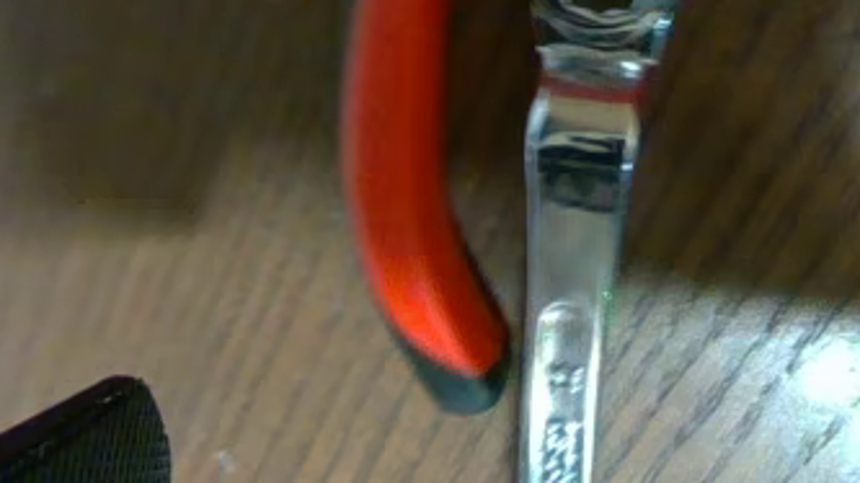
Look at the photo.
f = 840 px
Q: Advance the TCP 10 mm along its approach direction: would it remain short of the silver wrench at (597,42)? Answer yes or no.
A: yes
